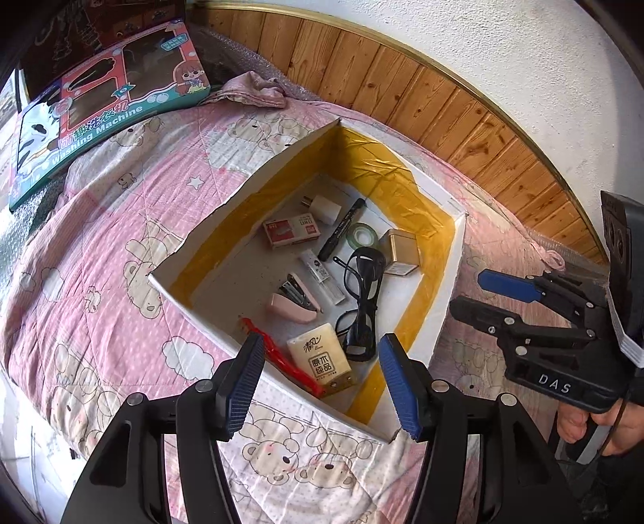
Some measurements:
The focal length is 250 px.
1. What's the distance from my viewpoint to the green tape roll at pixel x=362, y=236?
approx. 14.5 in
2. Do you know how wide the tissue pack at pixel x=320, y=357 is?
approx. 2.0 in
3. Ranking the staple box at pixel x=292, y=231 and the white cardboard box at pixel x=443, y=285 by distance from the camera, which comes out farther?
the staple box
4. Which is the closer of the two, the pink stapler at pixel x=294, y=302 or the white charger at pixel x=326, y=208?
the pink stapler
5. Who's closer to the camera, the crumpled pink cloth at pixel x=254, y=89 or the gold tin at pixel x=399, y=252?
the gold tin
